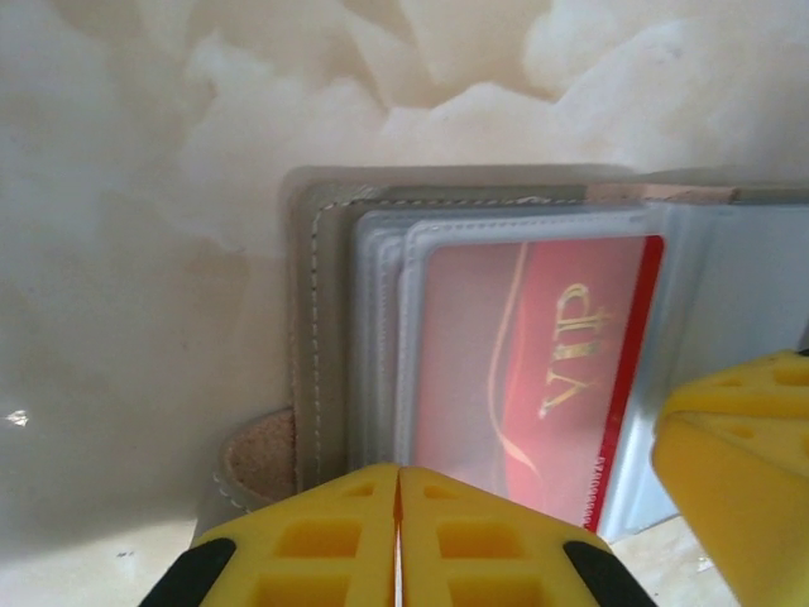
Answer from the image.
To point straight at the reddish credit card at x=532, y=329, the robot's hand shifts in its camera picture up.
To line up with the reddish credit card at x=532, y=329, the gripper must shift right.
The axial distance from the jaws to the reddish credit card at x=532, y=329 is 1.6 cm.
